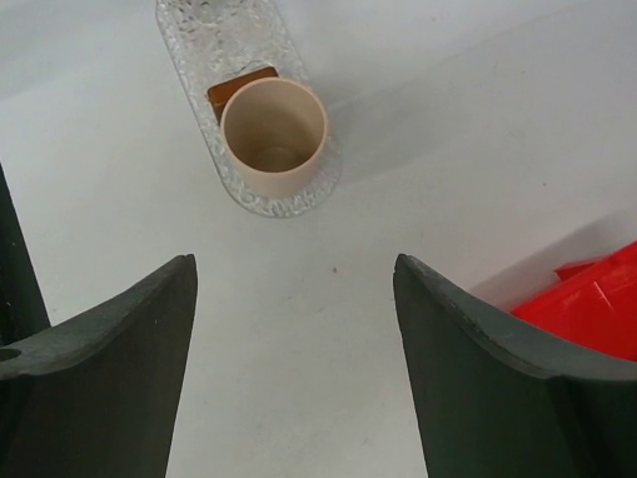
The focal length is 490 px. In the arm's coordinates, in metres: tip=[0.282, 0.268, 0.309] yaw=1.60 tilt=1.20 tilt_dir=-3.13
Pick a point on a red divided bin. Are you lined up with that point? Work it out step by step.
Red divided bin: at (620, 305)
Spot straight below the gripper: (286, 330)
Gap right in the picture ≈ 0.292 m
Gap up in the picture ≈ 0.017 m
Picture right, in the arm's axes = (cos(yaw), sin(yaw)) = (cos(1.60), sin(1.60)) = (-0.029, 1.000)
Picture up, in the arm's axes = (-sin(yaw), cos(yaw)) = (-1.000, -0.029)
Move = gap right * picture right + gap up * picture up = 0.292 * (-0.029, 1.000) + 0.017 * (-1.000, -0.029) = (-0.025, 0.292) m
Goal = tip + move = (0.282, 0.268) + (-0.025, 0.292) = (0.257, 0.560) m
Distance to move = sqrt((-0.025)^2 + 0.292^2) = 0.293 m
Lined up (within 0.02 m)? 0.293 >= 0.02, so no
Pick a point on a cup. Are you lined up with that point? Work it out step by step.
Cup: at (274, 122)
Spot straight below the gripper: (286, 330)
Gap right in the picture ≈ -0.011 m
Gap up in the picture ≈ 0.168 m
Picture right, in the arm's axes = (cos(yaw), sin(yaw)) = (cos(1.60), sin(1.60)) = (-0.029, 1.000)
Picture up, in the arm's axes = (-sin(yaw), cos(yaw)) = (-1.000, -0.029)
Move = gap right * picture right + gap up * picture up = -0.011 * (-0.029, 1.000) + 0.168 * (-1.000, -0.029) = (-0.168, -0.016) m
Goal = tip + move = (0.282, 0.268) + (-0.168, -0.016) = (0.114, 0.252) m
Distance to move = sqrt((-0.168)^2 + (-0.016)^2) = 0.169 m
Lined up (within 0.02 m)? 0.169 >= 0.02, so no
